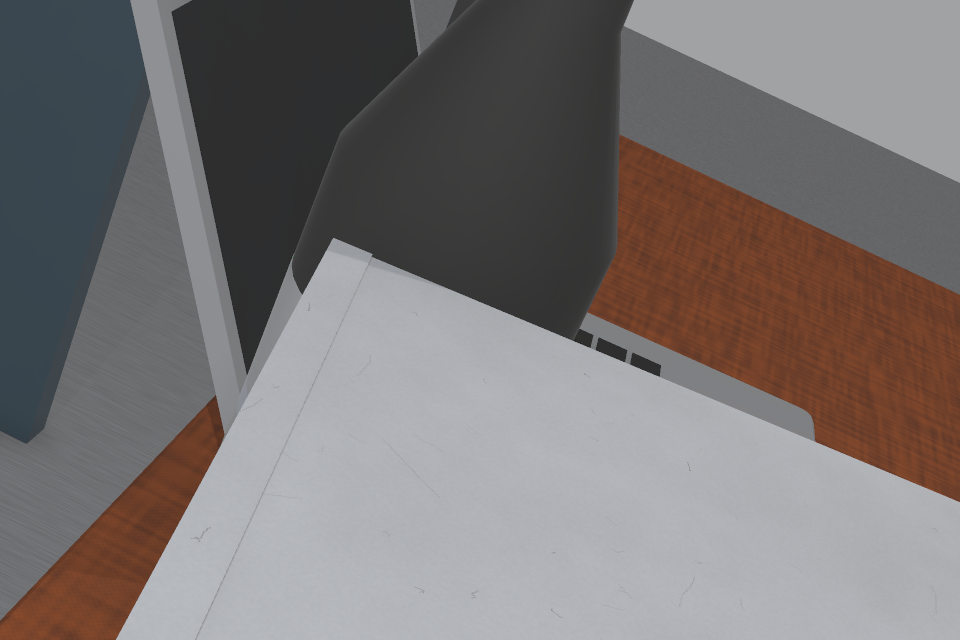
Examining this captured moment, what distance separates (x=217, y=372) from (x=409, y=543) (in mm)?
236

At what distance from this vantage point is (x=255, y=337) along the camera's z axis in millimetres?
493

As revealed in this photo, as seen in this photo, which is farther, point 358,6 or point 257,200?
point 358,6

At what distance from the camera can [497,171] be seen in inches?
13.57

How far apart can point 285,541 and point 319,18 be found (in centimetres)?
38.1

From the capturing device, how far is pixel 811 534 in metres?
0.31

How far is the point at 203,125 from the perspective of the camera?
46.0 centimetres

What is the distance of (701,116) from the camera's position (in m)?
4.23

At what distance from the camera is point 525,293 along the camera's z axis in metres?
0.35

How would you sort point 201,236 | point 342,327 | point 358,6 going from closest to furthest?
1. point 342,327
2. point 201,236
3. point 358,6

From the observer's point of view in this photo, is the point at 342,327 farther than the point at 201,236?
No

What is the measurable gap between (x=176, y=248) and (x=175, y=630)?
7.064ft

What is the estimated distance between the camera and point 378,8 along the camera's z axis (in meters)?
0.68

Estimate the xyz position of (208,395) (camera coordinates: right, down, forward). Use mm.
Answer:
(-361, 100, 1991)

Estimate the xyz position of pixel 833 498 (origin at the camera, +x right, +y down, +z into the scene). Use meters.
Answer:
(0.078, 0.039, 0.329)

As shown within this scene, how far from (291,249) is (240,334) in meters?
0.06

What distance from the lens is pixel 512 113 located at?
1.130 feet

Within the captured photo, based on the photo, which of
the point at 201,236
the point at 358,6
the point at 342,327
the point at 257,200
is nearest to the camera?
the point at 342,327

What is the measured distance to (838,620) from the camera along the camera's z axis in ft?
0.93

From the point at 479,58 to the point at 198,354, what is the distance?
1771 millimetres

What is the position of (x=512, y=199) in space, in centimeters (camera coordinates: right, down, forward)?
(0.8, -2.8, 34.6)

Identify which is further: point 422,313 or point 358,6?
point 358,6

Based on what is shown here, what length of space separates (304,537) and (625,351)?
1.751ft
